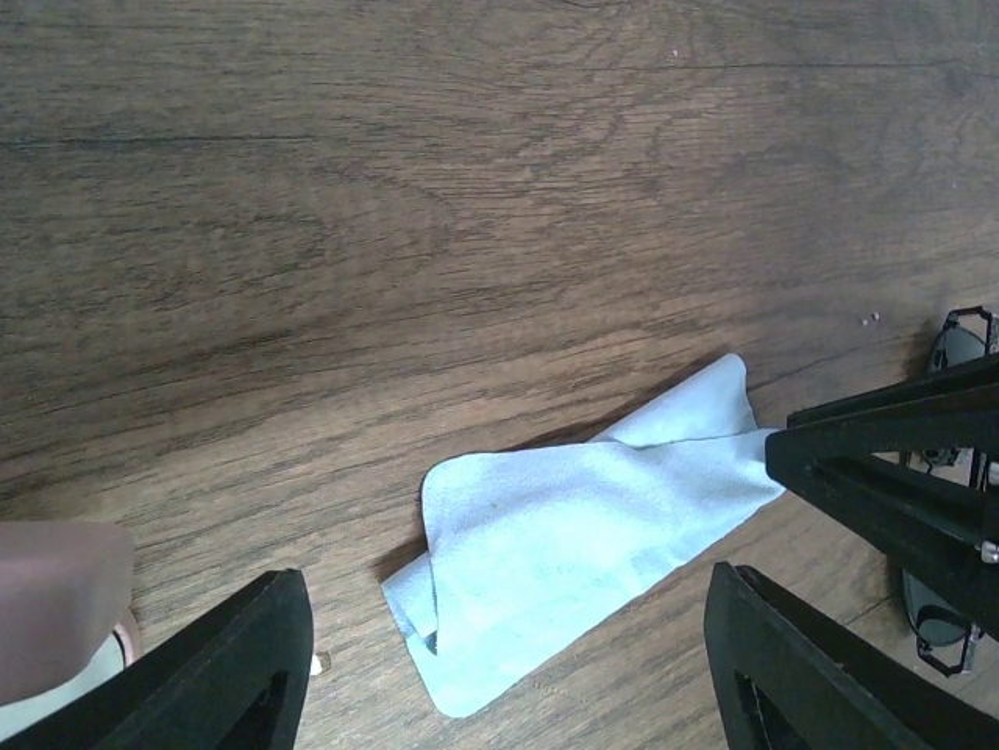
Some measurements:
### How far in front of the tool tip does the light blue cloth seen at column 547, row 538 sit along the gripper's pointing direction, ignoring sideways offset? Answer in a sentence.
The remaining forward travel before the fingers are even with the light blue cloth seen at column 547, row 538 is 6.5 centimetres.

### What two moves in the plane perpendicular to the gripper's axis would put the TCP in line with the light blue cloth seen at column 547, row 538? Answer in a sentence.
The alignment correction needed for the light blue cloth seen at column 547, row 538 in the gripper frame is 1.1 centimetres to the right and 4.0 centimetres down.

